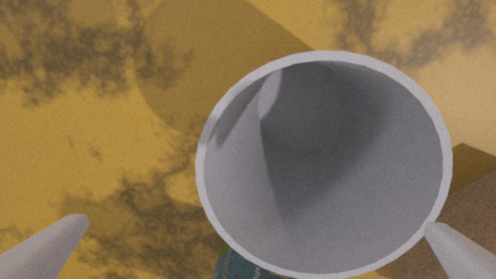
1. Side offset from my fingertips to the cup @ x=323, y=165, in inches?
Right: 1.5 in
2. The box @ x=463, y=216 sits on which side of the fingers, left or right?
Right
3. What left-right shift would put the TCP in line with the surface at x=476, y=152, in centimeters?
Right: 13.6 cm
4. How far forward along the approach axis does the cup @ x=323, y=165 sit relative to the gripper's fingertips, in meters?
~0.093 m
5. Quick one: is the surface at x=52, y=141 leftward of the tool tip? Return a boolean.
True
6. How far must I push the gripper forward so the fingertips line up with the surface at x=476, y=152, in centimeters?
~11.3 cm
